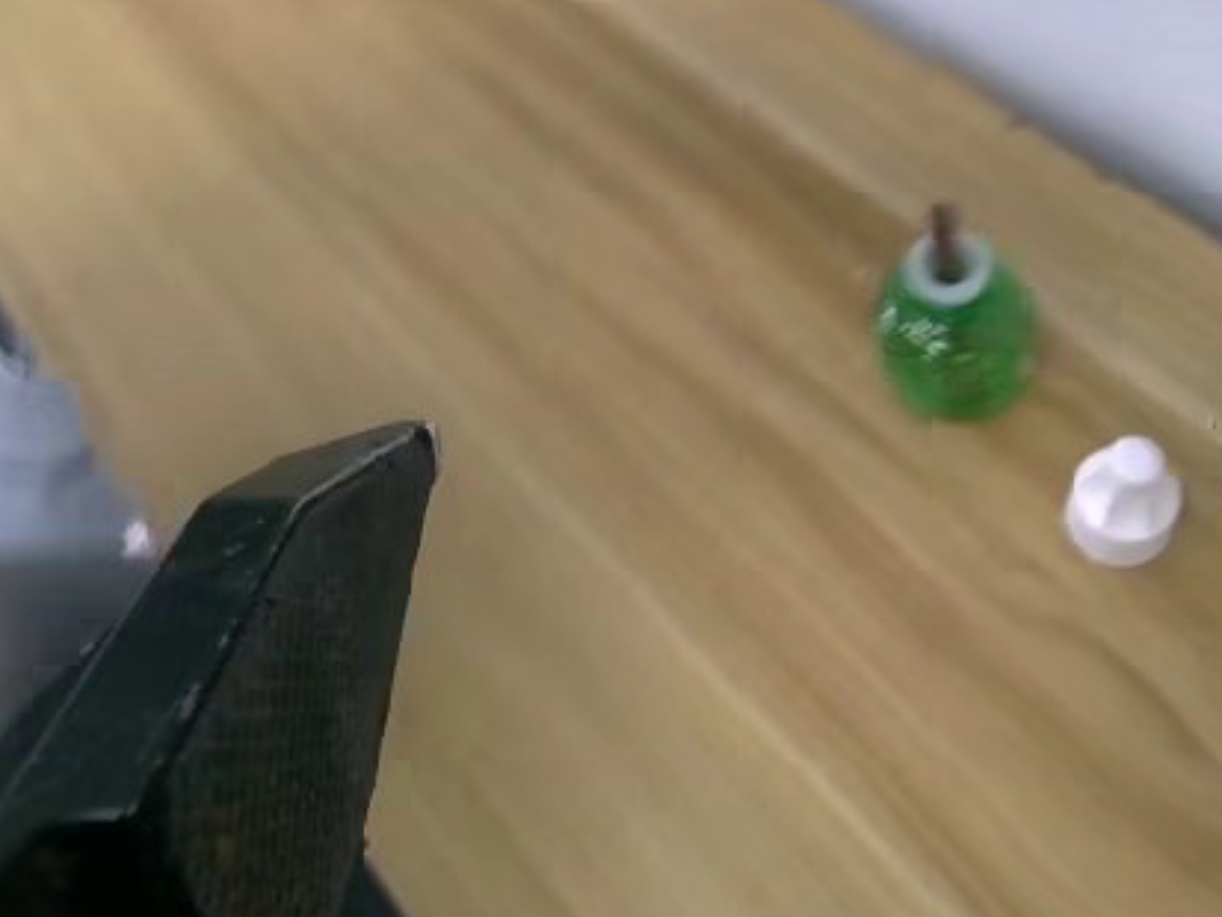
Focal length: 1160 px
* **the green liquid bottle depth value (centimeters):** 29.7
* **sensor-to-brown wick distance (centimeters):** 28.7
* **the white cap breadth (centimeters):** 2.9
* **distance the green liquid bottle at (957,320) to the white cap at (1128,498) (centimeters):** 6.0
